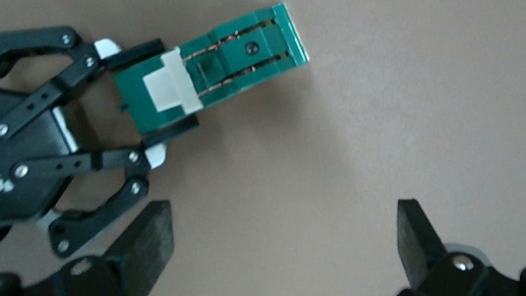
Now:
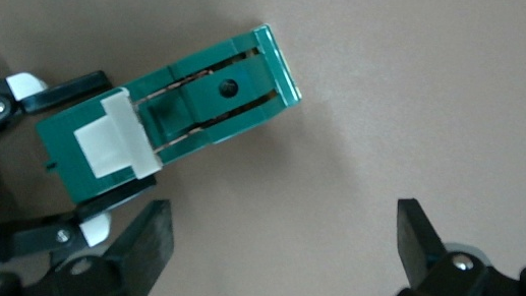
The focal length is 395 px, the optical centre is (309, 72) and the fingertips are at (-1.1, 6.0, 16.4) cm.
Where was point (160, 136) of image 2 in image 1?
[202, 85]
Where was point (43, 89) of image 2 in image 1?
[119, 50]
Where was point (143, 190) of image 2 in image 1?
[189, 129]
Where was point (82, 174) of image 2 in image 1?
[147, 110]
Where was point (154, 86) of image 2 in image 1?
[197, 48]
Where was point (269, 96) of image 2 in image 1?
[282, 55]
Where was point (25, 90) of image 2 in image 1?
[107, 51]
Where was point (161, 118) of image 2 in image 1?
[202, 71]
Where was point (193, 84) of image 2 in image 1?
[226, 46]
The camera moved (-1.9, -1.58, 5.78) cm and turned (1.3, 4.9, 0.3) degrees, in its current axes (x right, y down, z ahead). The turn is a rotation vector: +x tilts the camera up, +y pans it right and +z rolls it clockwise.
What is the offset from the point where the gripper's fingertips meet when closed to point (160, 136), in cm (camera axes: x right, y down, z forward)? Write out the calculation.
Same point in image 1: (202, 85)
Lens distortion: small
Corrected for the turn = (202, 85) rotated by (-1.3, -4.9, -0.3) degrees = (165, 95)
Disparity in y = 95 − 136 = -41 px
Pixels from centre = 95 − 72 = 23 px
Depth = (focal length × move down − pixels from centre × move ahead) ÷ disparity = (395 × (-1.58) − 23 × 5.78) ÷ (-41) = (-624.1 − 132.94) ÷ (-41) = -757.04 ÷ (-41) = 18.5 cm
Right of the camera = (x − centre x) × depth ÷ focal length = (160 − 309) × 18.5 ÷ 395 = -7.0 cm
Down from the camera = (y − centre y) × depth ÷ focal length = (136 − 72) × 18.5 ÷ 395 = 3.0 cm
Offset = (right, down, depth) − fingertips = (-7.0, 3.0, 18.5) − (-1.1, 6.0, 16.4) = (-5.9, -3.0, 2.1) cm
Between the fingers? no
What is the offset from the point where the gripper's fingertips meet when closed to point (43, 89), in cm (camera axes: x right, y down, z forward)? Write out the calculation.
Same point in image 1: (119, 50)
Lens distortion: small
Corrected for the turn = (119, 50) rotated by (-1.3, -4.9, -0.3) degrees = (76, 59)
Disparity in x = 76 − 43 = 33 px
Pixels from centre = 76 − 309 = -233 px
Depth = (focal length × move right − pixels from centre × move ahead) ÷ disparity = (395 × (-1.9) − (-233) × 5.78) ÷ 33 = (-750.5 − (-1346.74)) ÷ 33 = 596.24 ÷ 33 = 18.1 cm
Right of the camera = (x − centre x) × depth ÷ focal length = (43 − 309) × 18.1 ÷ 395 = -12.2 cm
Down from the camera = (y − centre y) × depth ÷ focal length = (89 − 72) × 18.1 ÷ 395 = 0.8 cm
Offset = (right, down, depth) − fingertips = (-12.2, 0.8, 18.1) − (-1.1, 6.0, 16.4) = (-11.1, -5.2, 1.7) cm
Between the fingers? no
